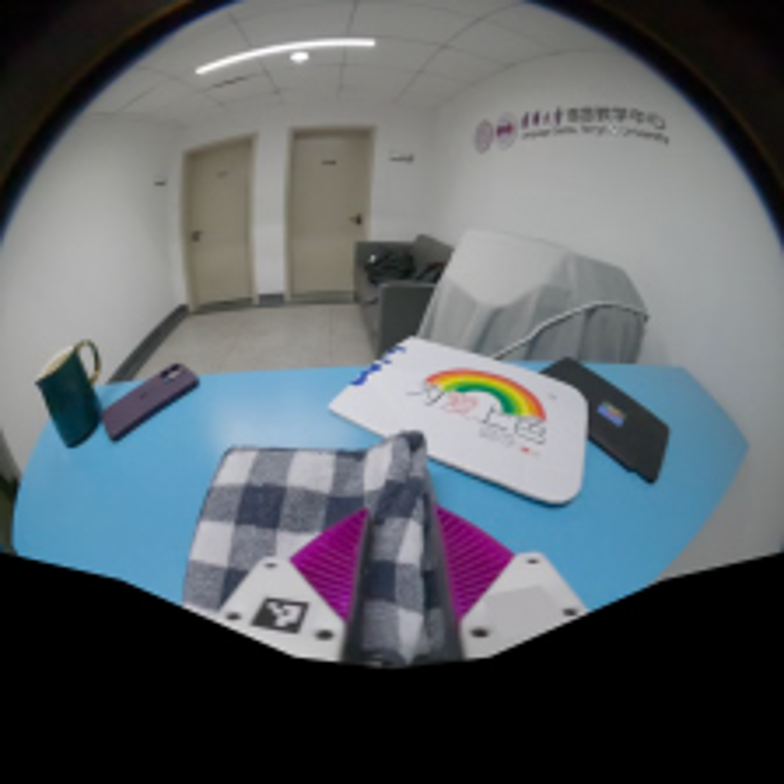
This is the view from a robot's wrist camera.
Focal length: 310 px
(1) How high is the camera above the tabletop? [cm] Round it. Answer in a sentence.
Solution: It's 22 cm up.
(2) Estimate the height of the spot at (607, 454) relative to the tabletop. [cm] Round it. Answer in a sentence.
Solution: Its height is 0 cm.
